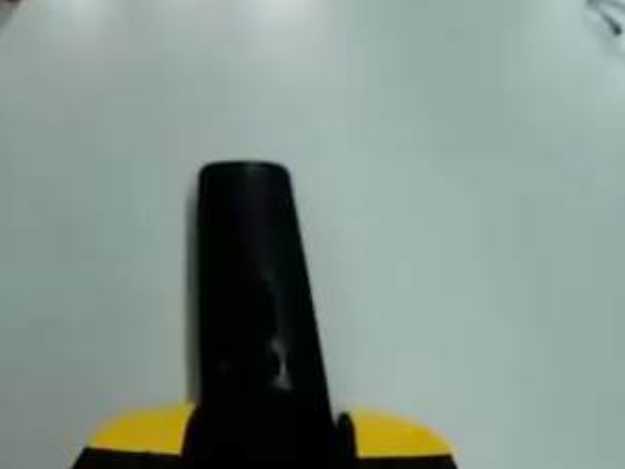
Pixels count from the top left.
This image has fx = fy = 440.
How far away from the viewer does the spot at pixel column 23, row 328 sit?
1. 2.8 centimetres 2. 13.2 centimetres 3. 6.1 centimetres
2
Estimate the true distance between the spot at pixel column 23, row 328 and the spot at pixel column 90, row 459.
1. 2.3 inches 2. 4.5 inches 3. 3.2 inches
3
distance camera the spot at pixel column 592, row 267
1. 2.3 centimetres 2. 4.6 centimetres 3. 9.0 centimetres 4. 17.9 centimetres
4
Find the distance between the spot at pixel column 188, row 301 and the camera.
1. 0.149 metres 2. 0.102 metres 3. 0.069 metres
1
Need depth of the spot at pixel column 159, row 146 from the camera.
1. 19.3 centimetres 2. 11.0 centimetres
1
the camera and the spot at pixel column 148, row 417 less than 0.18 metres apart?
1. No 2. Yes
2
